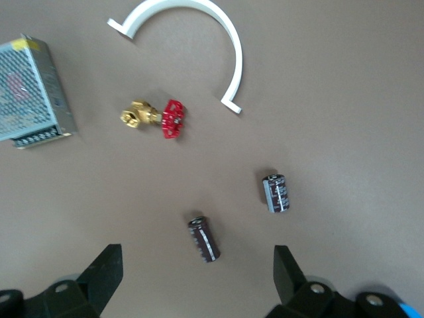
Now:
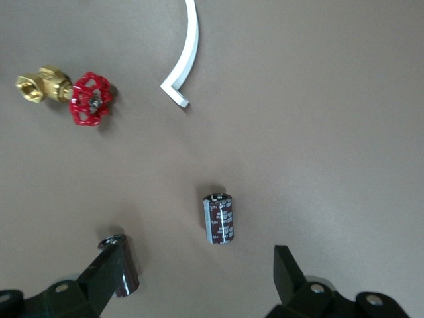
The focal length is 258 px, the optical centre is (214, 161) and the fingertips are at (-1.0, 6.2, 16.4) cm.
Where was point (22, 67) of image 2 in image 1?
[116, 103]
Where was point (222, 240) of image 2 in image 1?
[281, 209]
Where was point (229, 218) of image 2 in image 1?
[284, 191]
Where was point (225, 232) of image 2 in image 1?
[283, 202]
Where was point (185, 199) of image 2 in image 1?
[247, 182]
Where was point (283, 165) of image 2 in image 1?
[320, 146]
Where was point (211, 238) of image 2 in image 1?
[272, 209]
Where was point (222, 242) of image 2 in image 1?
[281, 211]
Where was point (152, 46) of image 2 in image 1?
[208, 71]
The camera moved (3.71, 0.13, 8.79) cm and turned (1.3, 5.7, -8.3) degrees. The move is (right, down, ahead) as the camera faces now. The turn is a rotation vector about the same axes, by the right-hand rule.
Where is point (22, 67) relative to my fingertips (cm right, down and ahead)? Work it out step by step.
Match in image 1: (116, 103)
Lens distortion: small
Corrected for the turn = (116, 103) rotated by (-1.3, -5.7, 8.3) degrees = (96, 91)
Disparity in x = 96 - 22 = 74 px
Pixels from centre = 96 - 214 = -118 px
Depth = (focal length · move right - pixels from centre · move ahead) / disparity = (258 · 3.71 - (-118) · 8.79) / 74 = (957.18 - (-1037.22)) / 74 = 1994.4 / 74 = 27.0 cm
Right of the camera ≈ -20.3 cm
Down from the camera ≈ -10.0 cm
From the fingertips = (right, down, depth) - fingertips = (-20.3, -10.0, 27.0) - (-1.0, 6.2, 16.4) = (-19.3, -16.2, 10.6) cm
Between the fingers? no
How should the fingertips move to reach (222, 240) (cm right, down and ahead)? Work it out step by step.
Match in image 1: (281, 209)
Lens distortion: small
Corrected for the turn = (281, 209) rotated by (-1.3, -5.7, 8.3) degrees = (247, 221)
Disparity in x = 247 - 222 = 25 px
Pixels from centre = 247 - 214 = 33 px
Depth = (focal length · move right - pixels from centre · move ahead) / disparity = (258 · 3.71 - 33 · 8.79) / 25 = (957.18 - 290.07) / 25 = 667.11 / 25 = 26.7 cm
Right of the camera = (x - centre x) · depth / focal length = (222 - 214) · 26.7 / 258 = 0.8 cm
Down from the camera = (y - centre y) · depth / focal length = (240 - 161) · 26.7 / 258 = 8.2 cm
From the fingertips = (right, down, depth) - fingertips = (0.8, 8.2, 26.7) - (-1.0, 6.2, 16.4) = (1.8, 2.0, 10.3) cm
Between the fingers? no
